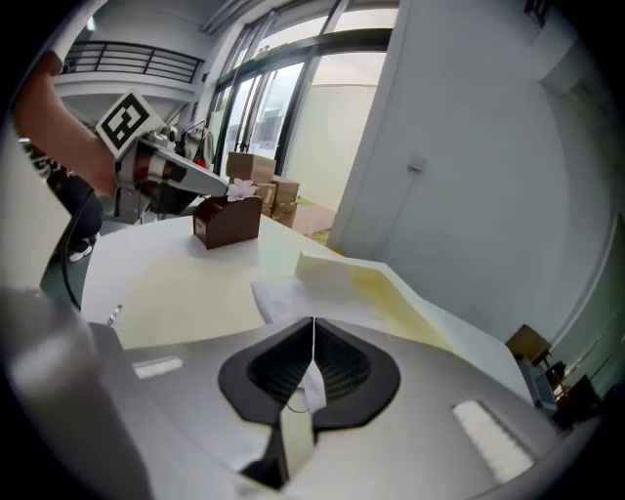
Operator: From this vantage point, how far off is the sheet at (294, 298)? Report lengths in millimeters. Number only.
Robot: 249
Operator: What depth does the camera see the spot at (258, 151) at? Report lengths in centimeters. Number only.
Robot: 164.7
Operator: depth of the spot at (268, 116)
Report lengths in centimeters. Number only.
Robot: 143.8
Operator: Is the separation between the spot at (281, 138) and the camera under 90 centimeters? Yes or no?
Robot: no
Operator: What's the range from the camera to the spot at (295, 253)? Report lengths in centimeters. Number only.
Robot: 40.5
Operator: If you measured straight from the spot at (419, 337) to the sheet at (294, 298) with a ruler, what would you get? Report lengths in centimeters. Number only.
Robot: 22.4
